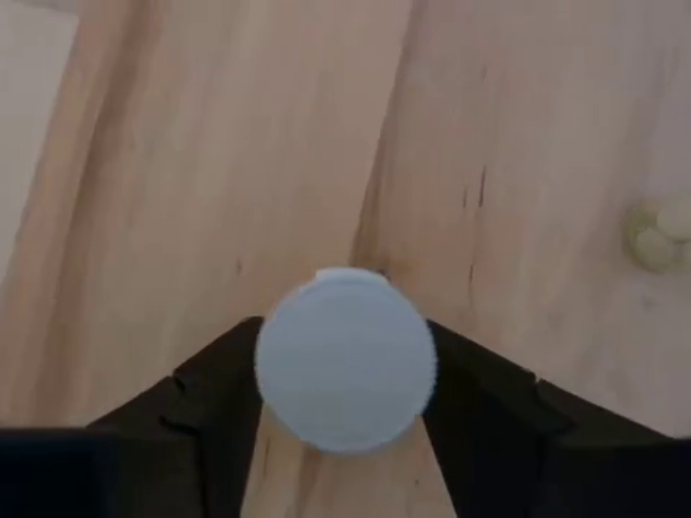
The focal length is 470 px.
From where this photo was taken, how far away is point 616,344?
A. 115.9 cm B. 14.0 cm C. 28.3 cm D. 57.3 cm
B
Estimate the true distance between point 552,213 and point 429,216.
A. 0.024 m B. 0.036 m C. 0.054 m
B
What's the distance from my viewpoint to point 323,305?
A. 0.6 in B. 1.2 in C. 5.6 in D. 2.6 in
D
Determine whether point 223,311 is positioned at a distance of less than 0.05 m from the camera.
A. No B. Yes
A
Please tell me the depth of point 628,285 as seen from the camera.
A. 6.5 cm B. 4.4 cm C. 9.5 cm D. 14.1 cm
D
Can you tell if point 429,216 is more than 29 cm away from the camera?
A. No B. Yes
A
